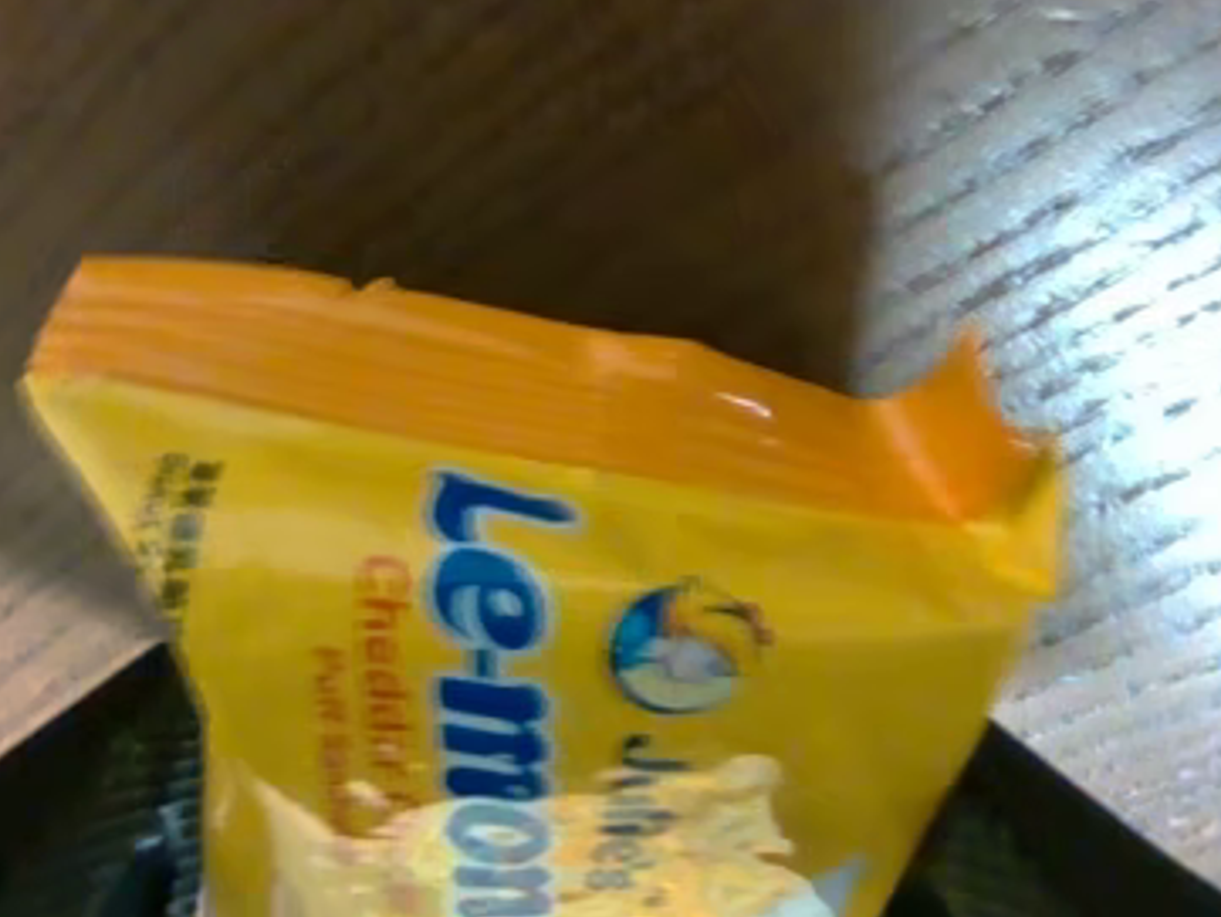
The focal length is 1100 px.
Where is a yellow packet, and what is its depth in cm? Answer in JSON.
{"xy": [600, 587], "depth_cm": 6.2}
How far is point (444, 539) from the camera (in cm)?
6.2
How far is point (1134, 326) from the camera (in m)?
0.076
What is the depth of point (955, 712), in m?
0.066
